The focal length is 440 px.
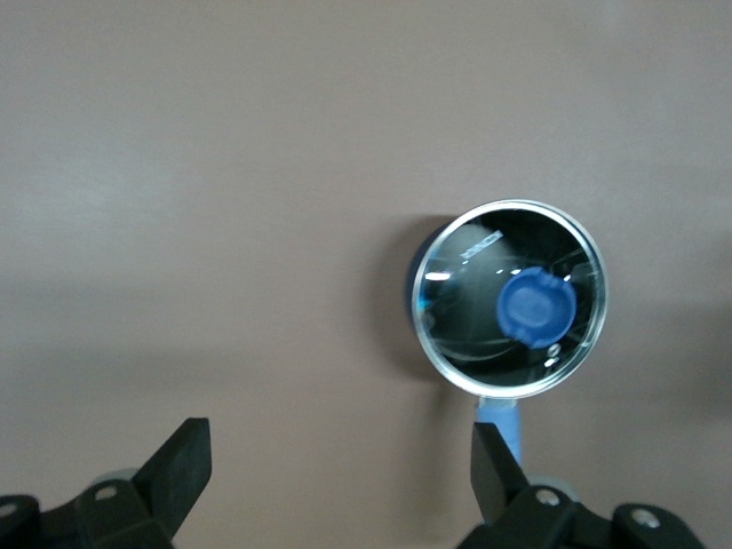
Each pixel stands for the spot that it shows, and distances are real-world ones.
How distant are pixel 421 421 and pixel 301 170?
0.943 feet

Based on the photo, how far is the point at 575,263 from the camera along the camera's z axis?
15.90 inches

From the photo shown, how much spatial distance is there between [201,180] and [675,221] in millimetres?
503

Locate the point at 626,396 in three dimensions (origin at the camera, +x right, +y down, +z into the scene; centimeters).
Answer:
(28.5, 13.0, 48.9)

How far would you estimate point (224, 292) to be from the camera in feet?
1.449

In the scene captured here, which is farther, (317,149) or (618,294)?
(618,294)

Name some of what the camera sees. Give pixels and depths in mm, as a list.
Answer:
- lidded pot (458, 308): 429 mm

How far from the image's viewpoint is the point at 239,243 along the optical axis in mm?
440

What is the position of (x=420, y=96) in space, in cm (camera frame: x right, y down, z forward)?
(5.1, -18.5, 44.7)

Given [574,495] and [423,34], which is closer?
[423,34]

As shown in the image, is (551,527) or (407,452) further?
(407,452)

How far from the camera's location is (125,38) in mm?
417

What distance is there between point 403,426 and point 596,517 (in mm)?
374

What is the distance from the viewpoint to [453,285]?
1.398 feet

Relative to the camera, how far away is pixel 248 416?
0.452 m

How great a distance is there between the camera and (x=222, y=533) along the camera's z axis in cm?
45.6

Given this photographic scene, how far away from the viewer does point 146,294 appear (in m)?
0.435

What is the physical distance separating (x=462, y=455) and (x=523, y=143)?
337 mm
